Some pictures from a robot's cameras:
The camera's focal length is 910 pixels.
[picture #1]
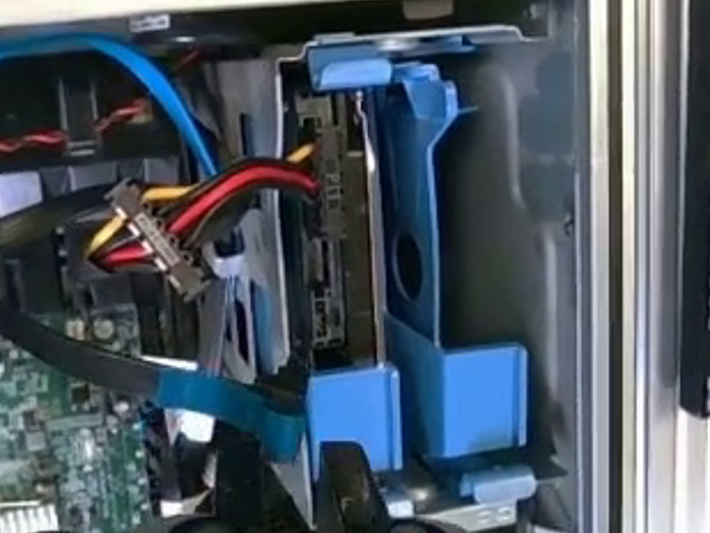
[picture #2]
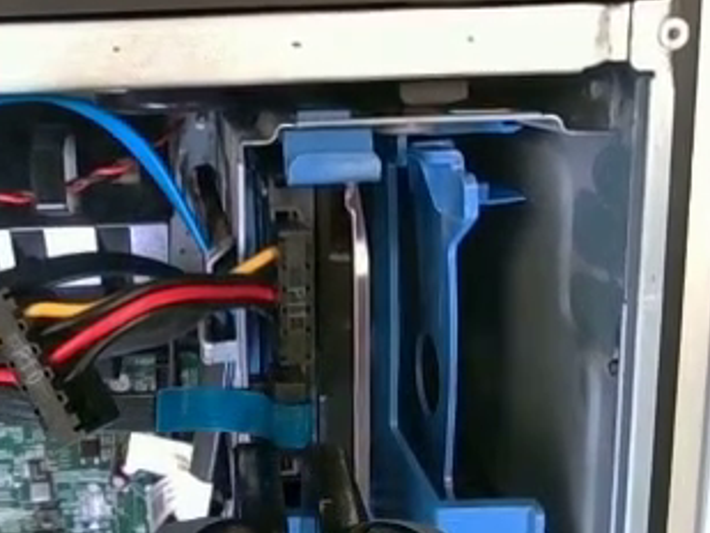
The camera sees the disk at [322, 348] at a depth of 176mm.
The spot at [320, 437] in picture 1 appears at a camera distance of 216mm.
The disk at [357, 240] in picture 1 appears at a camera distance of 214mm.
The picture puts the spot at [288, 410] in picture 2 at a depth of 171mm.
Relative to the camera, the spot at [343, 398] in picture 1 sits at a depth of 216mm.
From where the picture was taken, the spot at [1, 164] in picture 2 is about 201mm away.
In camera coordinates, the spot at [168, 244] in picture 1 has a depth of 158mm.
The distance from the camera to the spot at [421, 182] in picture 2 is 198mm.
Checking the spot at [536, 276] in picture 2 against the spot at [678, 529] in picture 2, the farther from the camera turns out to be the spot at [678, 529] in picture 2.
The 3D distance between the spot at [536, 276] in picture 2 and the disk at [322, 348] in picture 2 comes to 65mm.
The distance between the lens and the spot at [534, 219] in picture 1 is 246mm.
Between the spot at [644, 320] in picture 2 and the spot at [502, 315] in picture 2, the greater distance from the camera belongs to the spot at [502, 315] in picture 2.
